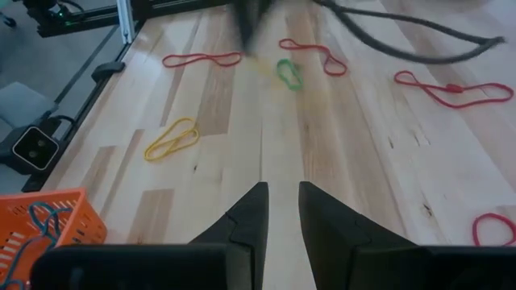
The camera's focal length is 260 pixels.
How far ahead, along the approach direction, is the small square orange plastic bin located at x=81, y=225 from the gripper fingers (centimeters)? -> 9.0
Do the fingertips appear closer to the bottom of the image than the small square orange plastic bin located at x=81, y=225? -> no
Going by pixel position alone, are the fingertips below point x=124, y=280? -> no
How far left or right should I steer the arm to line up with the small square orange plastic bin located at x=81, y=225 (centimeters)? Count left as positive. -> 16.4
